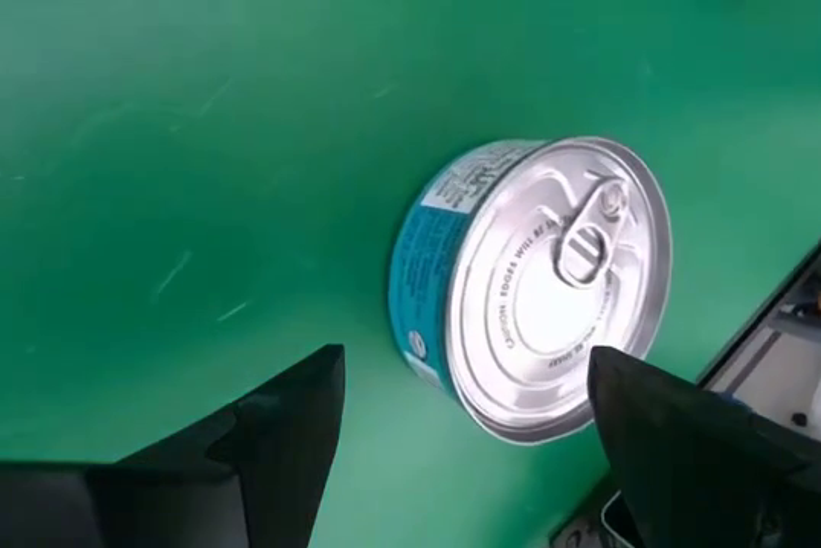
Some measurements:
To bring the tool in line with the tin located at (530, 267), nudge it right.
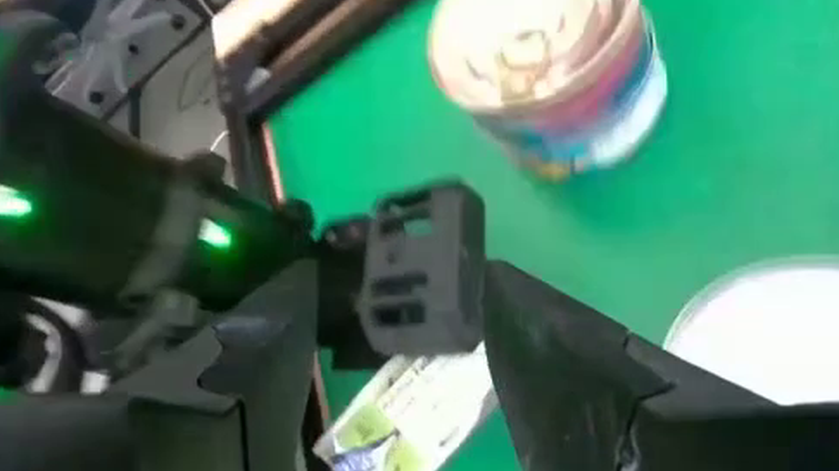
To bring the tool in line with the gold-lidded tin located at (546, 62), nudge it right.
